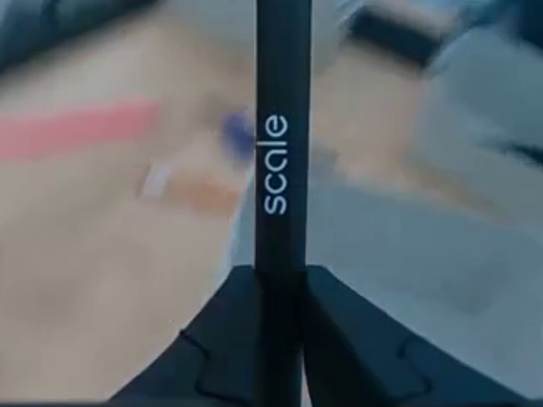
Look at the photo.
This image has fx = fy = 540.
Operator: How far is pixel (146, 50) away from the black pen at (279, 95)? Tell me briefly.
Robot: As the crow flies, pixel (146, 50) to the black pen at (279, 95) is 47.3 cm.
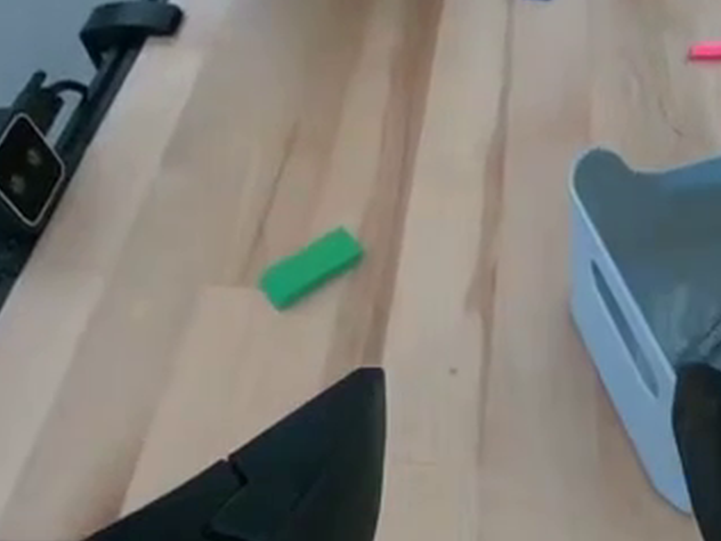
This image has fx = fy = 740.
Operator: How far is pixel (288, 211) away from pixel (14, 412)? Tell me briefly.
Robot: As the crow flies, pixel (288, 211) to pixel (14, 412) is 15.3 cm.
